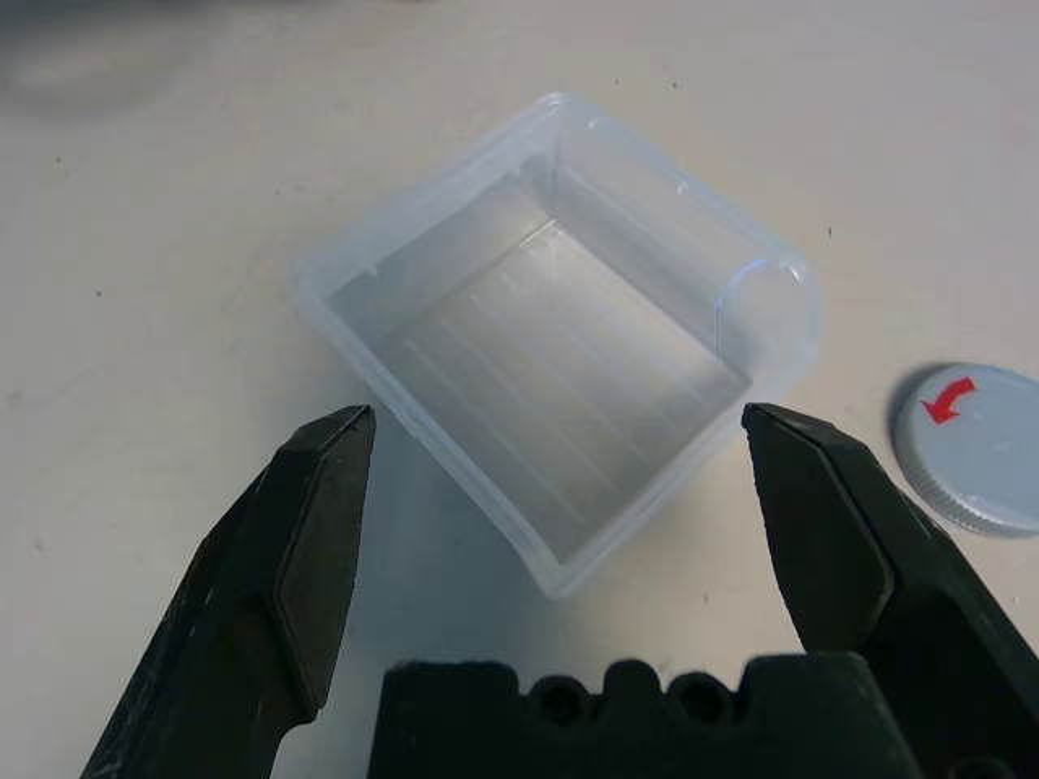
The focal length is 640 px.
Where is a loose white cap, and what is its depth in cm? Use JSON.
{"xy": [973, 448], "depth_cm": 17.2}
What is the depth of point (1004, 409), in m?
0.177
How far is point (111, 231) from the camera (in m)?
0.241
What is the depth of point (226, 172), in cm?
25.1
